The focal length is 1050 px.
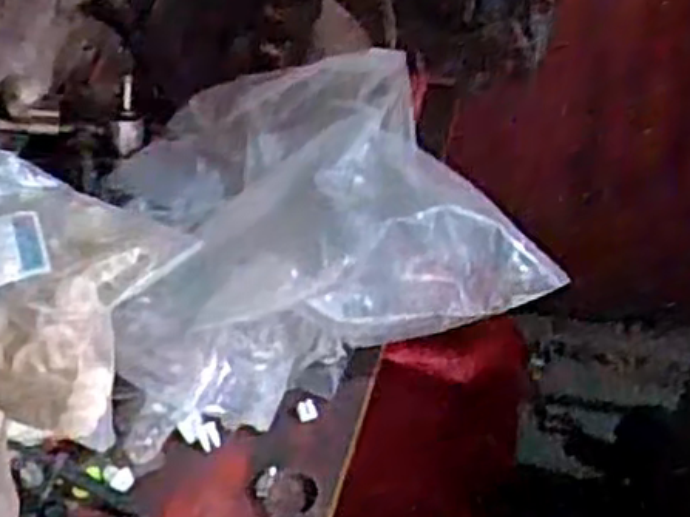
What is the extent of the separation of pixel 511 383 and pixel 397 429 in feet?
0.484

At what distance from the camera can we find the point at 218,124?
0.668 metres

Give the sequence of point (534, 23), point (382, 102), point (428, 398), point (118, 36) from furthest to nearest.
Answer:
point (428, 398) → point (534, 23) → point (118, 36) → point (382, 102)

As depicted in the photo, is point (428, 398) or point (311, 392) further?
point (428, 398)

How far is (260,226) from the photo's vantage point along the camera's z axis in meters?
0.637

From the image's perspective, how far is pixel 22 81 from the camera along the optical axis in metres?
0.673

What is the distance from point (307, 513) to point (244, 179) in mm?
208

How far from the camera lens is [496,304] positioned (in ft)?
2.032

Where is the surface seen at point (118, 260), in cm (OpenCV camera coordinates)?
(-12.9, 0.1, 59.9)

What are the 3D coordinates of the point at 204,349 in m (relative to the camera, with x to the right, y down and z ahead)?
(-0.083, 0.054, 0.620)

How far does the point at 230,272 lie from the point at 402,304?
10.5 cm

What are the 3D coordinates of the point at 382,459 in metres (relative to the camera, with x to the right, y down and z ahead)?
(0.043, 0.231, 1.218)

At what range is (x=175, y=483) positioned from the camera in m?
0.608

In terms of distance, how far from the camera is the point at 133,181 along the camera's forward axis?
67.9 cm

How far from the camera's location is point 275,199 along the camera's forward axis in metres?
0.640

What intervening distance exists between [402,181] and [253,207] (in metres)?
0.092

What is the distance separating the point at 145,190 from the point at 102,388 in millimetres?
139

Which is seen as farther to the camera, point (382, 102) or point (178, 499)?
point (382, 102)

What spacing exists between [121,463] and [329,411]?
0.127m

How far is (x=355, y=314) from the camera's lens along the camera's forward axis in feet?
1.977

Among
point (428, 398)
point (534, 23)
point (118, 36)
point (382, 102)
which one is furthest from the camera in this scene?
point (428, 398)

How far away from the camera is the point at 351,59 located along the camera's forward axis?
2.103 ft
